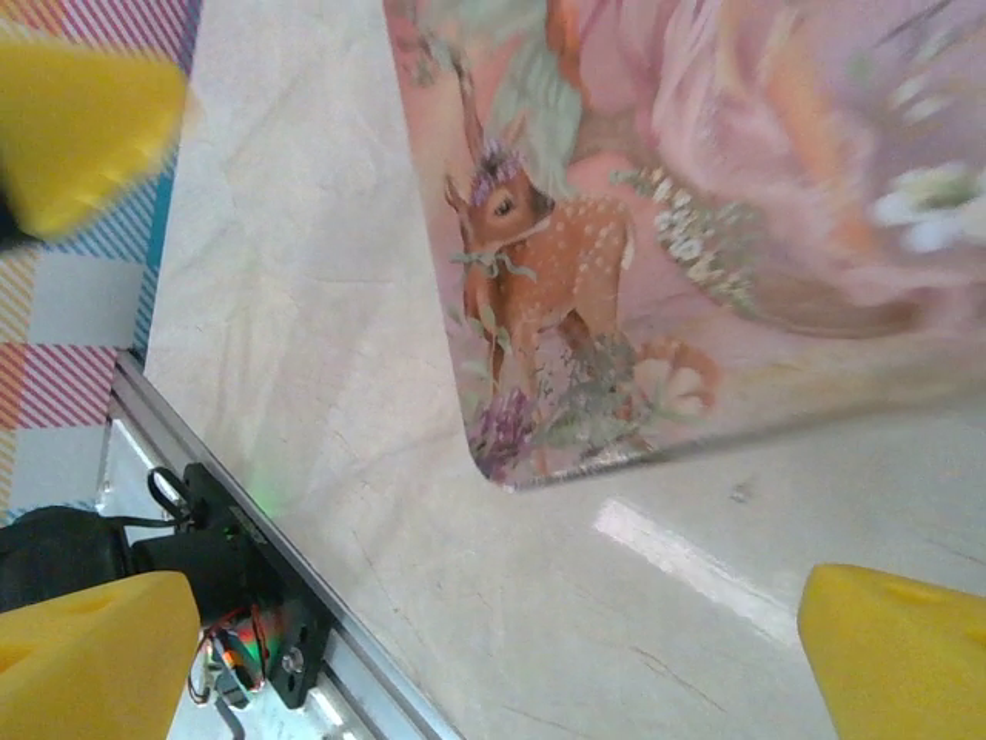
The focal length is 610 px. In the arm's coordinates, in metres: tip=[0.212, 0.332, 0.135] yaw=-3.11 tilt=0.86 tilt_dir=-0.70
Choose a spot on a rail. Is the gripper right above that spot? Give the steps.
Rail: pixel (295, 561)
Where the gripper would land: (766, 503)
Error right in the image ≈ -0.282 m
Error up in the image ≈ -0.058 m
Image right, in the arm's axes = (cos(yaw), sin(yaw)) = (cos(-3.11), sin(-3.11)) = (-1.000, -0.032)
Image up, in the arm's axes = (-sin(yaw), cos(yaw)) = (0.032, -1.000)
Move = error right × image right + error up × image up = -0.282 × (-1.000, -0.032) + (-0.058) × (0.032, -1.000) = (0.280, 0.067) m
New position = tip + move = (0.212, 0.332) + (0.280, 0.067) = (0.492, 0.399) m
Length of the move = √(0.280² + 0.067²) = 0.288 m
Lined up (within 0.02 m)? 0.288 ≥ 0.02, so no
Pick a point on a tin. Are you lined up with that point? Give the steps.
Tin: pixel (663, 202)
Where the gripper would land: (766, 503)
Error right in the image ≈ 0.010 m, after correcting for the viewing angle (in raw pixels, the point is left of the landing spot)
Error up in the image ≈ 0.072 m
Image right, in the arm's axes = (cos(yaw), sin(yaw)) = (cos(-3.11), sin(-3.11)) = (-1.000, -0.032)
Image up, in the arm's axes = (-sin(yaw), cos(yaw)) = (0.032, -1.000)
Move = error right × image right + error up × image up = 0.010 × (-1.000, -0.032) + 0.072 × (0.032, -1.000) = (-0.008, -0.072) m
New position = tip + move = (0.212, 0.332) + (-0.008, -0.072) = (0.204, 0.260) m
Length of the move = √((-0.008)² + (-0.072)²) = 0.072 m
Lined up (within 0.02 m)? 0.072 ≥ 0.02, so no
